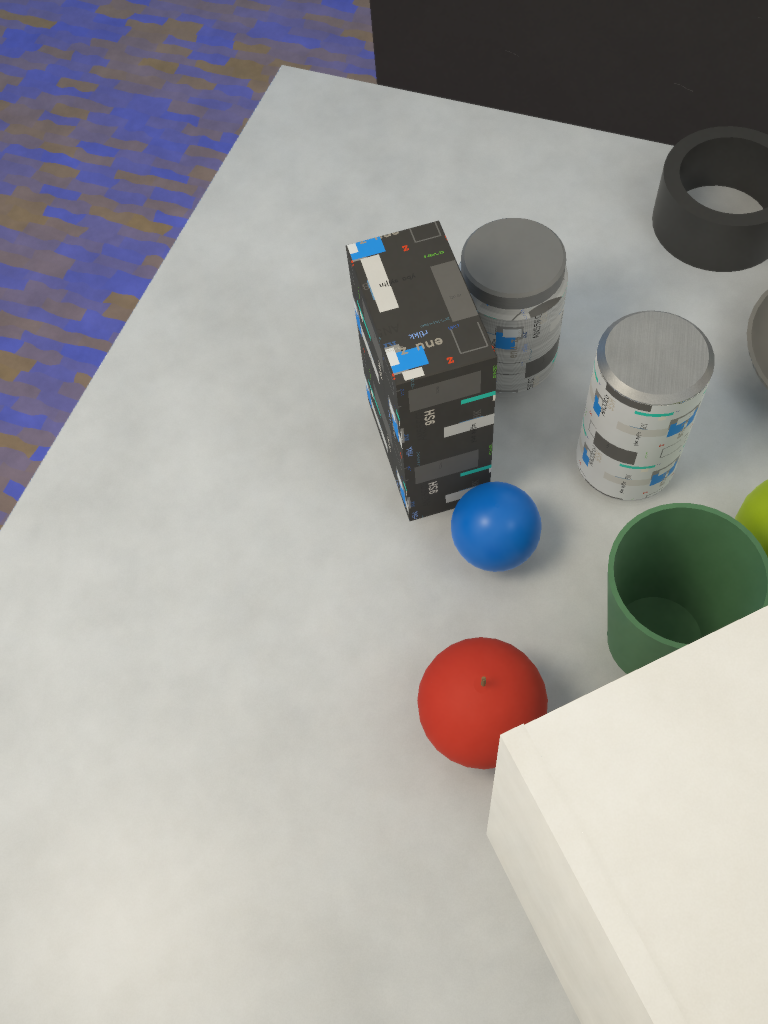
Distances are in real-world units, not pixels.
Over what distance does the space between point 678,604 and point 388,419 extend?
21.4cm

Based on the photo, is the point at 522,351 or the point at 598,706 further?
the point at 522,351

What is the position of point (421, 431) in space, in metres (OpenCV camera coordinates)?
(0.021, -0.046, 0.566)

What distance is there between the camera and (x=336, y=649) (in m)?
0.623

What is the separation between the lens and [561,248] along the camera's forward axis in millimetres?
622

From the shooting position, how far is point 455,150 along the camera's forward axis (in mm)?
815

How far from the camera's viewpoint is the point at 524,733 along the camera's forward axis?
1.219ft

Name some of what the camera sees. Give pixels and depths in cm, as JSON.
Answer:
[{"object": "cup", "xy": [679, 580], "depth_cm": 59.9}]

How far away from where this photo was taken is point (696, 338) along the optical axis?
56.5 centimetres

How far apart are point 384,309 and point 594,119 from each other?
665 millimetres

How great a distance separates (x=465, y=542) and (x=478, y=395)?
10.0 cm

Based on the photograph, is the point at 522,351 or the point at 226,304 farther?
the point at 226,304

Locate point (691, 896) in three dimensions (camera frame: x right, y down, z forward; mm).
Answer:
(106, 133, 342)

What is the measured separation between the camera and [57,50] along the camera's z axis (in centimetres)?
191.6

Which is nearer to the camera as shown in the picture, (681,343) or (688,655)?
(688,655)

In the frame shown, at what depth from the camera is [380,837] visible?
569 mm

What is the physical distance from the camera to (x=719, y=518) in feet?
1.766

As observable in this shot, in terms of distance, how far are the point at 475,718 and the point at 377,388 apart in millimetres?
214
